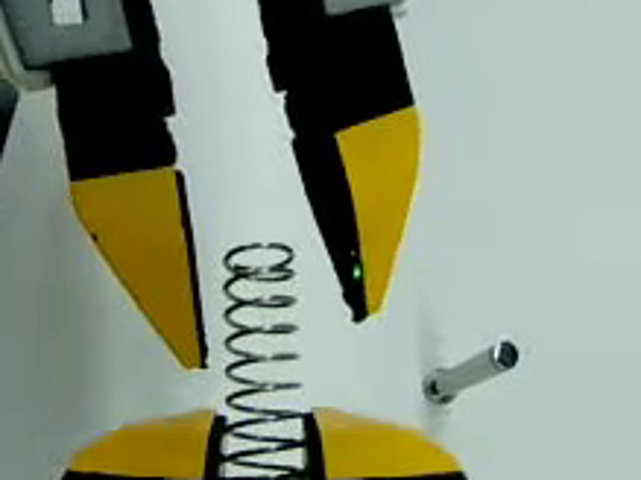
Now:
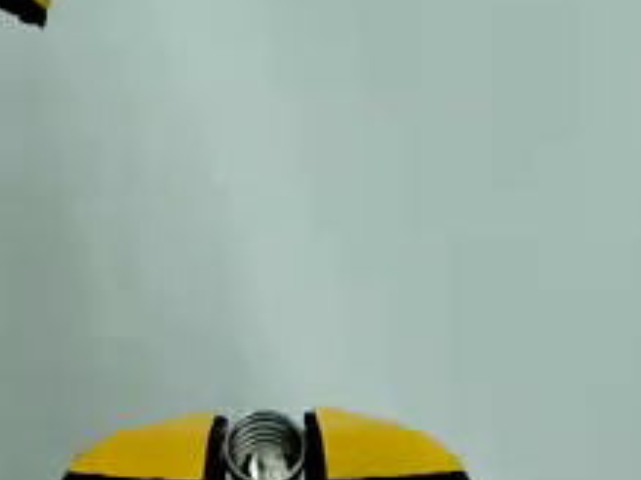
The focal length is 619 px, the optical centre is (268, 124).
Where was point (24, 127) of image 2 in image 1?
hidden
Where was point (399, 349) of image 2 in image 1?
[526, 308]
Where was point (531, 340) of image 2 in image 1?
[598, 329]
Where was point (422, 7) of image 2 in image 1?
[572, 82]
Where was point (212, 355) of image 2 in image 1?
[417, 278]
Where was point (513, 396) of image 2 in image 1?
[582, 359]
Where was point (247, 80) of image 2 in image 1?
[455, 94]
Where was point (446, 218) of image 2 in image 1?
[565, 234]
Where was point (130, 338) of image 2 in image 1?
hidden
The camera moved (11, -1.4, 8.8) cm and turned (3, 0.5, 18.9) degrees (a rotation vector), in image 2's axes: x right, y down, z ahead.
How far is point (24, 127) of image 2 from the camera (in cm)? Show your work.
In image 1: hidden, so can't triangulate
Depth: about 25.7 cm
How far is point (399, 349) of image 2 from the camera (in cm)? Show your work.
In image 1: (526, 308)
Lens distortion: too large to triangulate
Depth: about 19.4 cm
